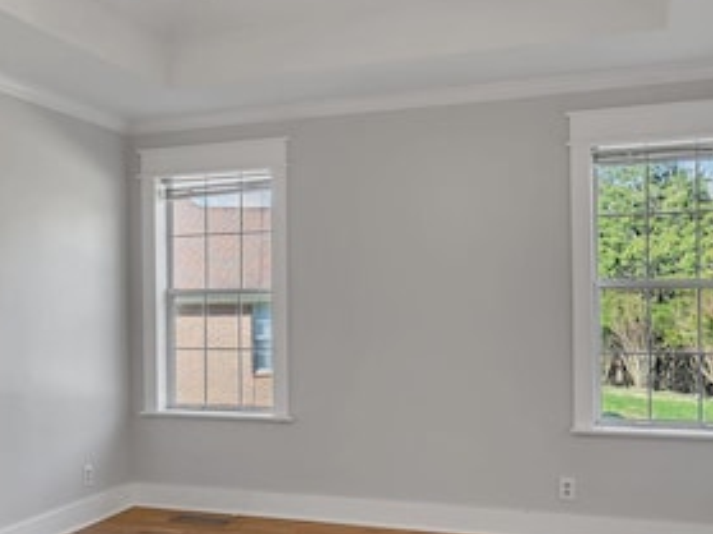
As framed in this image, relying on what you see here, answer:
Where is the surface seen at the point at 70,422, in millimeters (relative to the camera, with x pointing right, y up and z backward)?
(-1661, -904, -4627)

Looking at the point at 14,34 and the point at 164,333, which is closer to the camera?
the point at 14,34

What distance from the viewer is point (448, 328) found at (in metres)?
4.63

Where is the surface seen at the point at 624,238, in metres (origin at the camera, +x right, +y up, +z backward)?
(1.40, 0.14, -4.46)

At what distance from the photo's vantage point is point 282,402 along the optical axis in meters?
4.91

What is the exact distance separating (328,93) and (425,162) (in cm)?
68

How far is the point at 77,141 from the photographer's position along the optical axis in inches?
189

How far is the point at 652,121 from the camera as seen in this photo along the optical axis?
4352 millimetres

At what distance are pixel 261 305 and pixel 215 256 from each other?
453 mm

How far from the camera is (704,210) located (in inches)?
172

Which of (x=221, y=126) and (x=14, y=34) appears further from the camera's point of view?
(x=221, y=126)

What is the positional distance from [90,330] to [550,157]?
2.83 meters

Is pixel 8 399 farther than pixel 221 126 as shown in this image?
No

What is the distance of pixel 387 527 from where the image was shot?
15.2 ft

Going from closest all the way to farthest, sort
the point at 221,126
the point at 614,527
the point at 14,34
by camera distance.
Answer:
the point at 14,34, the point at 614,527, the point at 221,126

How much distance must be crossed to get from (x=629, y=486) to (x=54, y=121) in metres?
3.70

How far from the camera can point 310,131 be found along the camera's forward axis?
4927 millimetres

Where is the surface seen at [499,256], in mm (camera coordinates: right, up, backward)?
(770, 49, -4563)

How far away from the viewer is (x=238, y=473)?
196 inches

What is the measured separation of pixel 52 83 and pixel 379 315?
220 cm

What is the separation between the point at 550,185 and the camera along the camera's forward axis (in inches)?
177

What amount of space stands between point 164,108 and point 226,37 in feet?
2.45

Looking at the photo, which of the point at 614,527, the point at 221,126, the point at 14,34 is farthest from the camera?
the point at 221,126
